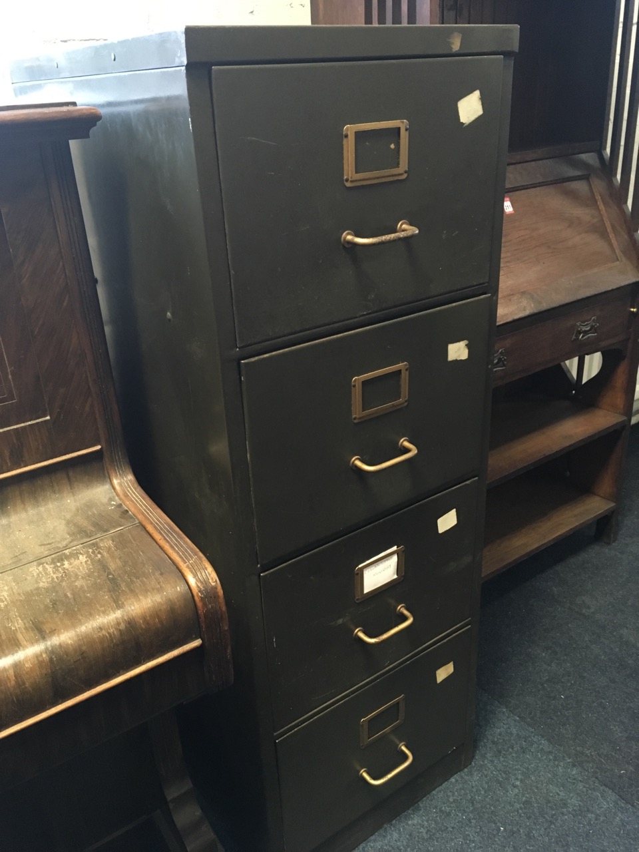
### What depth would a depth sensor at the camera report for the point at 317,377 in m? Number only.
1.53

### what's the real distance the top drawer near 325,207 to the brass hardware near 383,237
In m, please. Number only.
0.10

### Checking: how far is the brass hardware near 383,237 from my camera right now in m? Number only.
1.49

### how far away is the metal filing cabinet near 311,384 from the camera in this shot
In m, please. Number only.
1.52

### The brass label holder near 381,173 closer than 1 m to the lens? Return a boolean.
False

